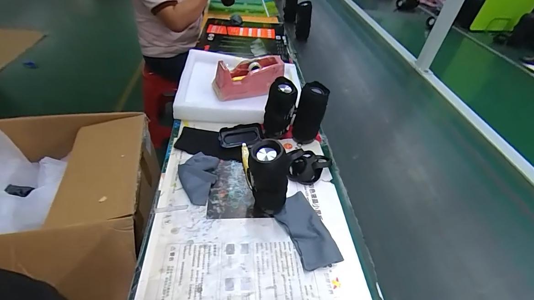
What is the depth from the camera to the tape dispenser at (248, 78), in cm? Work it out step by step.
Edge pixels: (212, 83), (283, 75)
True span across the view ≈ 20.7 cm
Span in pixels = √((283 - 212)² + (83 - 75)²) = 71 px
Focal length ≈ 270 px
Depth = focal length · true span / span in pixels = 270 · 20.7 / 71 = 78.7 cm
